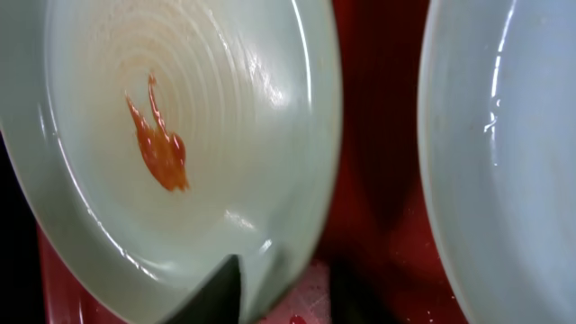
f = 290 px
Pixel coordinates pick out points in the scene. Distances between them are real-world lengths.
How far do you reckon the spot at x=41, y=66 is from the spot at x=79, y=184? Tell me briefly. Answer: It comes to 6.3 centimetres.
How far do you reckon the spot at x=247, y=23 is from the spot at x=387, y=192? Tell me briefly. Answer: It comes to 6.8 centimetres.
How far do you reckon the spot at x=62, y=305 is from the spot at x=402, y=141? Tell me briefly. Answer: It comes to 23.1 centimetres.
